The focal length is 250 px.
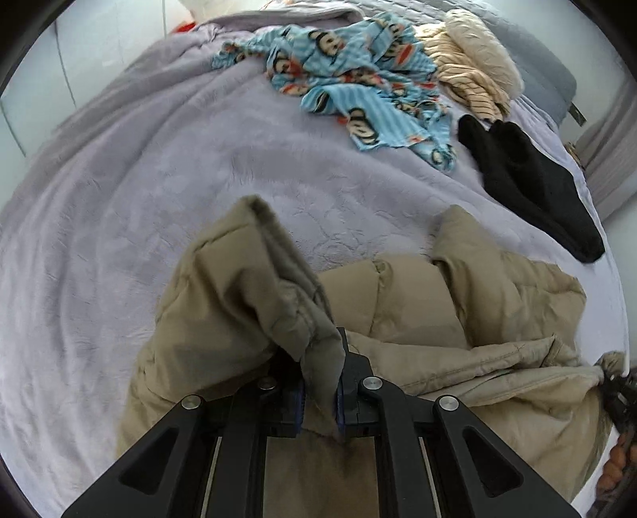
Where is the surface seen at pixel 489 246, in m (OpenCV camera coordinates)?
(0.150, -0.023, 0.180)

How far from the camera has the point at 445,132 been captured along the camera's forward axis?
12.91 inches

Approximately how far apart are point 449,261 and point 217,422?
0.625ft

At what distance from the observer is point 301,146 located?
245 mm

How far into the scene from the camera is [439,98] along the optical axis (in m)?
0.43

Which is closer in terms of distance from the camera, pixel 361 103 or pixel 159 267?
pixel 159 267

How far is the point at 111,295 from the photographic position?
0.16 m

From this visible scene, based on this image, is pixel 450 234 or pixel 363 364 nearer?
pixel 363 364

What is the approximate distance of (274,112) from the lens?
11.05 inches

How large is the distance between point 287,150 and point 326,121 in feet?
0.27

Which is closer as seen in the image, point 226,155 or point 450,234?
point 450,234

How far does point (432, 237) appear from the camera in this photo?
23.5 centimetres

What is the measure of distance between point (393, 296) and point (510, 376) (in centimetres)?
10.9

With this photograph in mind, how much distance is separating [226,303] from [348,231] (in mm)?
163

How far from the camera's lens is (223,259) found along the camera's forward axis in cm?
6.7

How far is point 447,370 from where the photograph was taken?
0.12 meters

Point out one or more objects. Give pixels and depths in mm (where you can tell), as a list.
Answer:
- lavender plush blanket (139, 191): 207 mm
- khaki quilted padded jacket (413, 303): 162 mm
- black knitted garment (529, 179)

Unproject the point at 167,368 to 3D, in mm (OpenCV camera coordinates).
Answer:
(-52, 32, 66)
